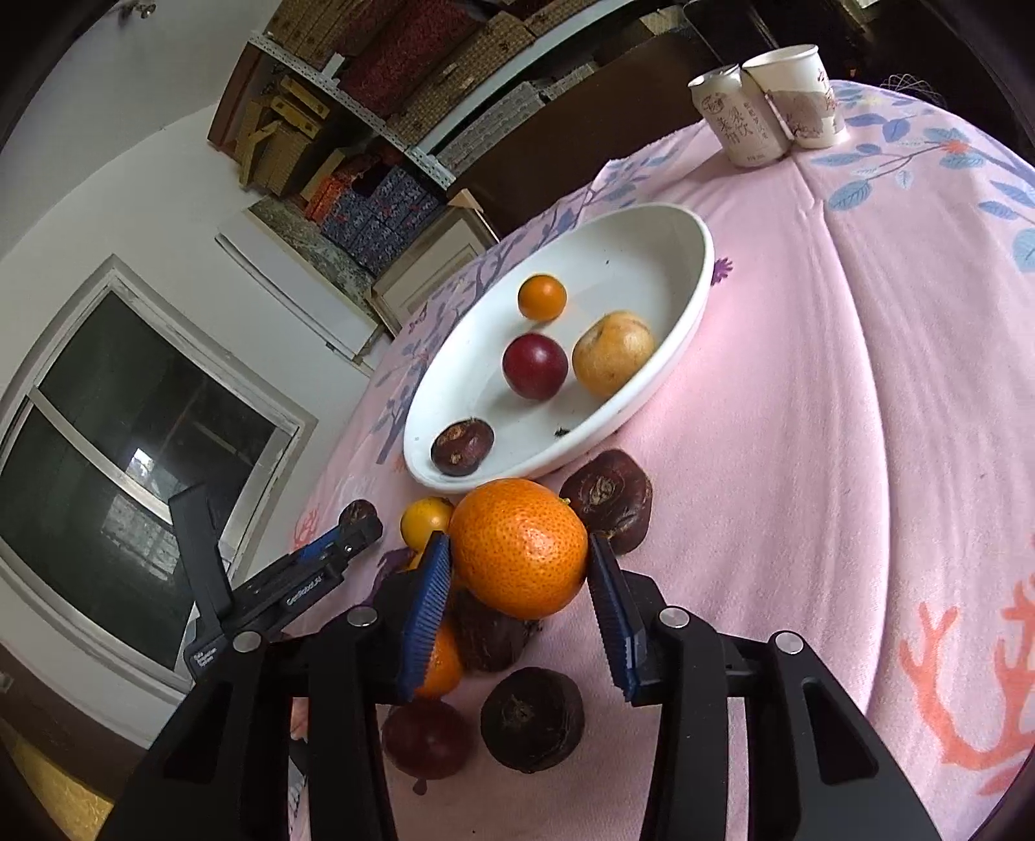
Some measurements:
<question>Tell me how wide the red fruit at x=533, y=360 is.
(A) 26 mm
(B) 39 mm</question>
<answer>B</answer>
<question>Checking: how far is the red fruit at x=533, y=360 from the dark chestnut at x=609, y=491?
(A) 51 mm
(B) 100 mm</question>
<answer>B</answer>
